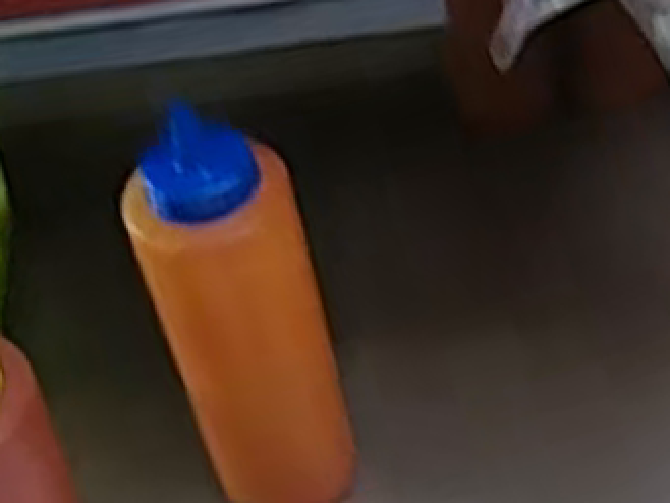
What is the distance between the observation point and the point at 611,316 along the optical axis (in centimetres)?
70.6

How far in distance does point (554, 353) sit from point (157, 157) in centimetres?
26.1

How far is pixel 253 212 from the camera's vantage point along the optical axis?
0.522 m

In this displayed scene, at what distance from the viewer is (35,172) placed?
0.787 meters

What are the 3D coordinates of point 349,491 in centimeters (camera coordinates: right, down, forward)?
(0.7, 10.5, 63.3)

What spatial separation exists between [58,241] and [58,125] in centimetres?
7.3

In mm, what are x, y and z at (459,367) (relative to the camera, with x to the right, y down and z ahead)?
(60, 56, 693)

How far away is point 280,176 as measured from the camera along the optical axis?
0.528 meters

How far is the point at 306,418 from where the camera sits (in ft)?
1.962

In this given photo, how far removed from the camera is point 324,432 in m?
0.610

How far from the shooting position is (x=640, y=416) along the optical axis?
654 mm

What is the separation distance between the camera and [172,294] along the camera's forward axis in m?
0.537

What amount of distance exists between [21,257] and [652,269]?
0.326 meters

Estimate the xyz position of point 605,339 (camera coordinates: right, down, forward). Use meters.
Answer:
(0.132, 0.043, 0.696)

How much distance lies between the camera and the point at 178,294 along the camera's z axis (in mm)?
537
